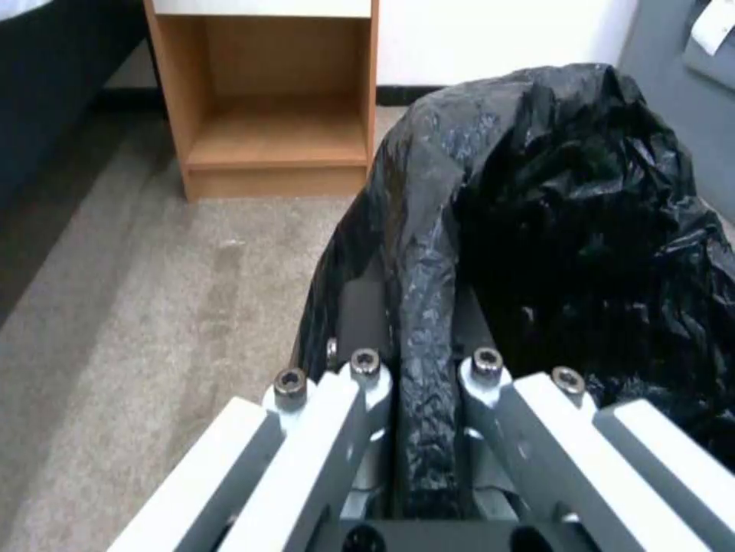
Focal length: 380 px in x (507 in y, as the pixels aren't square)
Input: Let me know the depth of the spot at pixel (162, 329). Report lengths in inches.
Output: 22.8 inches
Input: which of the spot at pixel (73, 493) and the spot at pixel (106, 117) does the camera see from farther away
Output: The spot at pixel (106, 117)
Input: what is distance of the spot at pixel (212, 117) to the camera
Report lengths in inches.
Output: 34.9 inches
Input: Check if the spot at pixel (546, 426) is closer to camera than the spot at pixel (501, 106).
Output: Yes
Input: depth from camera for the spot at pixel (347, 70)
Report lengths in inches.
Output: 39.5 inches
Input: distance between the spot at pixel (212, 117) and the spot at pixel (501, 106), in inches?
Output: 35.0 inches
